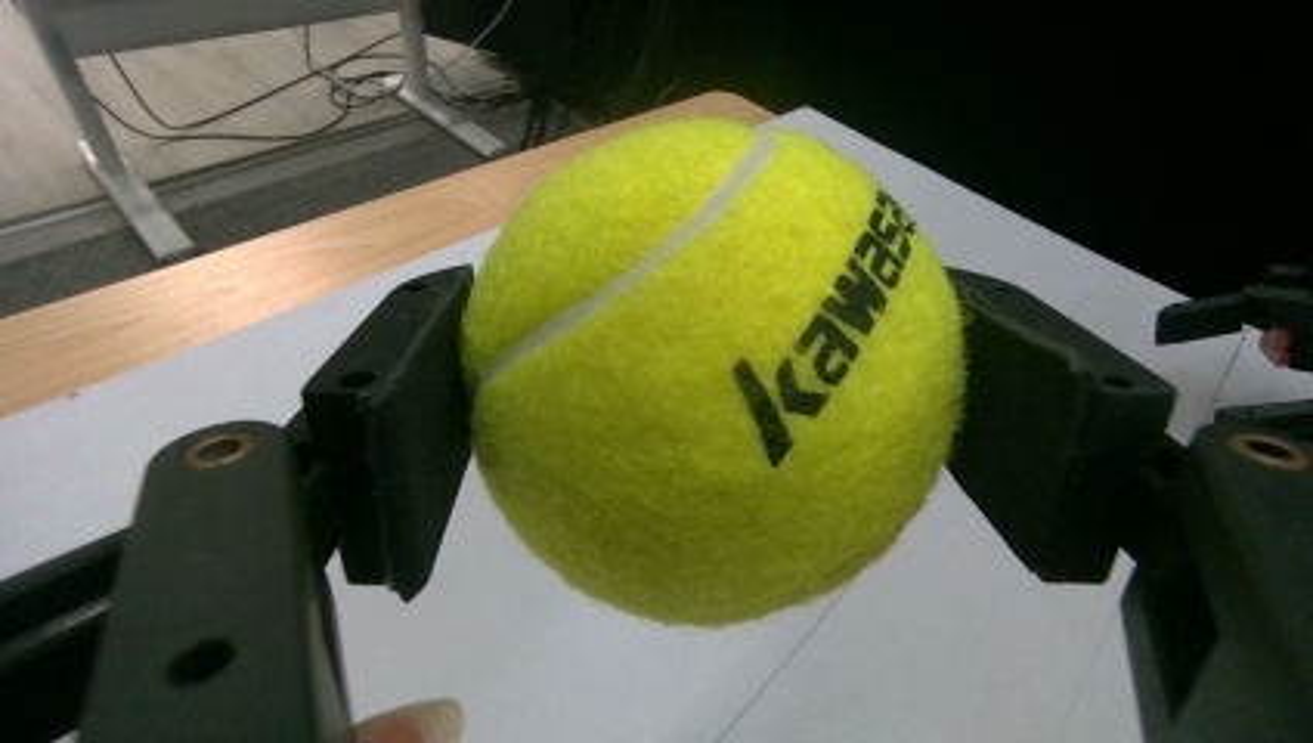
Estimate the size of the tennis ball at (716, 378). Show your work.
Real span ≈ 6.4 cm
Edge pixels: (684, 123), (747, 618)
Span in pixels = √((747 − 684)² + (618 − 123)²) = 499 px
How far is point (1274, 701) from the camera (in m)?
0.050
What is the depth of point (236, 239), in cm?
146.7
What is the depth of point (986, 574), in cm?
30.6
